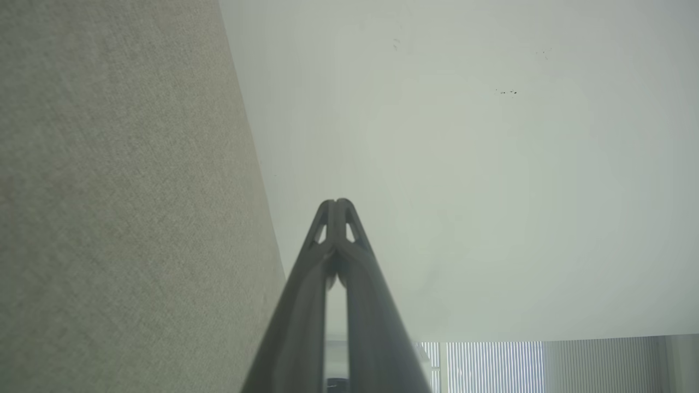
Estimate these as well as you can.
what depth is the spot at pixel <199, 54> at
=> Roughly 23.5 centimetres from the viewpoint.
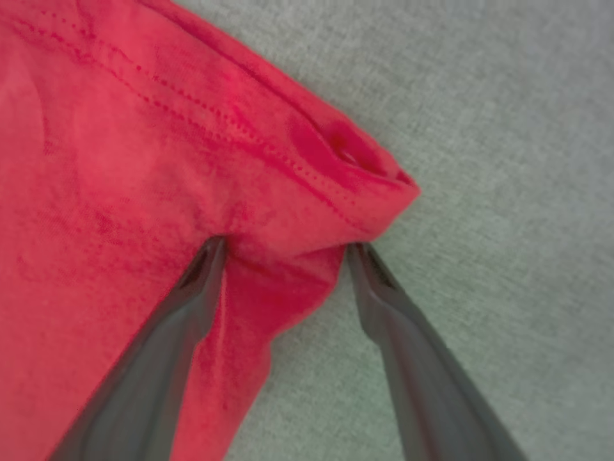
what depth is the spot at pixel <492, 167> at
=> Roughly 9.8 centimetres from the viewpoint.
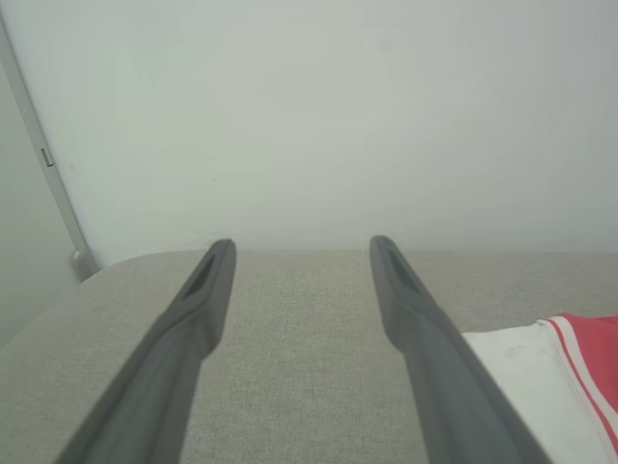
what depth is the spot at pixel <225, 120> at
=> Roughly 60.3 centimetres from the viewpoint.
